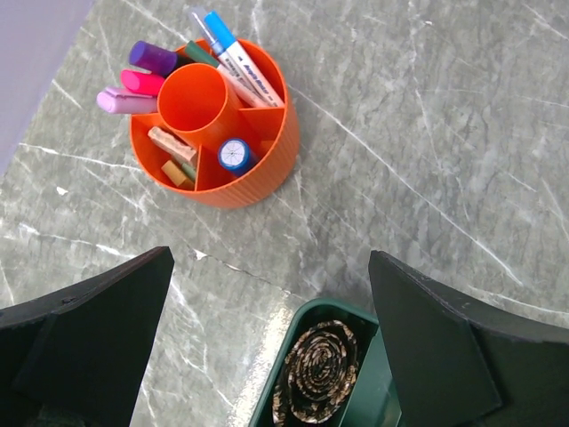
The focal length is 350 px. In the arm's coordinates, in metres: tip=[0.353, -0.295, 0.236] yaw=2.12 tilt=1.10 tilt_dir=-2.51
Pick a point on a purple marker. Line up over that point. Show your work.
Purple marker: at (148, 57)
Going straight down, the gripper lands at: (311, 277)
Offset right in the picture ≈ -0.127 m
Offset up in the picture ≈ 0.179 m
Picture right, in the arm's axes = (cos(yaw), sin(yaw)) = (cos(2.12), sin(2.12)) = (-0.522, 0.853)
Picture up, in the arm's axes = (-sin(yaw), cos(yaw)) = (-0.853, -0.522)
Move = offset right × picture right + offset up × picture up = -0.127 × (-0.522, 0.853) + 0.179 × (-0.853, -0.522) = (-0.086, -0.202) m
New position = tip + move = (0.353, -0.295) + (-0.086, -0.202) = (0.267, -0.497) m
Distance to move = √((-0.086)² + (-0.202)²) = 0.220 m
Lined up before the move (within 0.02 m)? 0.220 ≥ 0.02, so no
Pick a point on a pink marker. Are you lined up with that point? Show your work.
Pink marker: at (116, 100)
Going straight down, the gripper lands at: (311, 277)
Offset right in the picture ≈ -0.149 m
Offset up in the picture ≈ 0.137 m
Picture right, in the arm's axes = (cos(yaw), sin(yaw)) = (cos(2.12), sin(2.12)) = (-0.522, 0.853)
Picture up, in the arm's axes = (-sin(yaw), cos(yaw)) = (-0.853, -0.522)
Move = offset right × picture right + offset up × picture up = -0.149 × (-0.522, 0.853) + 0.137 × (-0.853, -0.522) = (-0.039, -0.199) m
New position = tip + move = (0.353, -0.295) + (-0.039, -0.199) = (0.314, -0.494) m
Distance to move = √((-0.039)² + (-0.199)²) = 0.203 m
Lined up (within 0.02 m)? 0.203 ≥ 0.02, so no
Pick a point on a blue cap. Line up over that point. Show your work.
Blue cap: at (212, 20)
Going straight down, the gripper lands at: (311, 277)
Offset right in the picture ≈ -0.074 m
Offset up in the picture ≈ 0.212 m
Picture right, in the arm's axes = (cos(yaw), sin(yaw)) = (cos(2.12), sin(2.12)) = (-0.522, 0.853)
Picture up, in the arm's axes = (-sin(yaw), cos(yaw)) = (-0.853, -0.522)
Move = offset right × picture right + offset up × picture up = -0.074 × (-0.522, 0.853) + 0.212 × (-0.853, -0.522) = (-0.142, -0.174) m
New position = tip + move = (0.353, -0.295) + (-0.142, -0.174) = (0.211, -0.469) m
Distance to move = √((-0.142)² + (-0.174)²) = 0.225 m
Lined up before the move (within 0.02 m)? 0.225 ≥ 0.02, so no
